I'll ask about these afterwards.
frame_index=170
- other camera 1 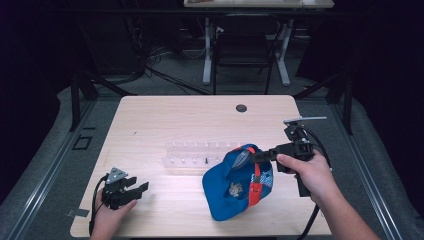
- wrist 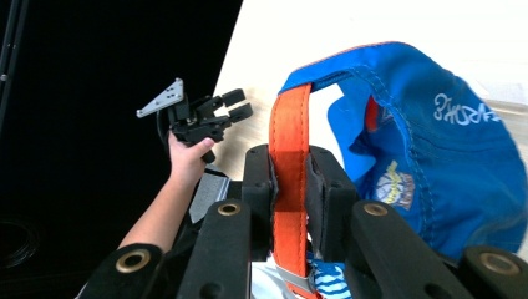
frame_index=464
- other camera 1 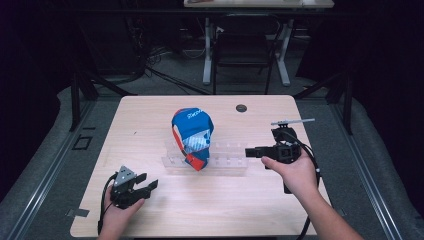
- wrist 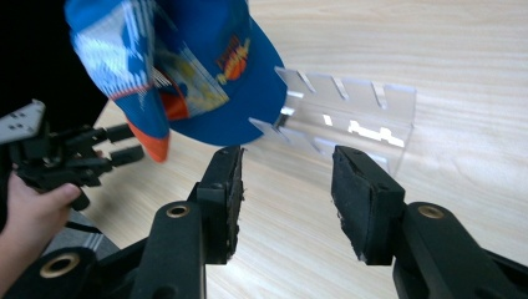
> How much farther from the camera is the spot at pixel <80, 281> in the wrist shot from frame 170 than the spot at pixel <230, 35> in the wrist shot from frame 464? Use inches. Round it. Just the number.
40
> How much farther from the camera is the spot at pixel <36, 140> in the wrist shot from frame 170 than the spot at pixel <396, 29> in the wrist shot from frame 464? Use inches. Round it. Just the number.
27
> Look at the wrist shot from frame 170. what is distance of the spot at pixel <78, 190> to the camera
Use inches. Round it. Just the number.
46
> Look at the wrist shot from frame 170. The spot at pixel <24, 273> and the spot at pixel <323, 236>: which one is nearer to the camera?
spot at pixel <323, 236>
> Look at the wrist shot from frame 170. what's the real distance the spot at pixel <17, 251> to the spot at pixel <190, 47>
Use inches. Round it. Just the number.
44
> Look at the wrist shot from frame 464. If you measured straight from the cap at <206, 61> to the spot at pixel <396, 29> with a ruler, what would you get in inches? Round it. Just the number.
10
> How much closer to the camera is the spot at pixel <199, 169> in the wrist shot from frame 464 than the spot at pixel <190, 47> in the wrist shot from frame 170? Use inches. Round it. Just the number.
33
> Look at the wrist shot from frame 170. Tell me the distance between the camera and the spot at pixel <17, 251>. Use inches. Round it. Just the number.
43
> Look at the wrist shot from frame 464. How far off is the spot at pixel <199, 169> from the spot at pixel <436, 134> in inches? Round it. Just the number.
11
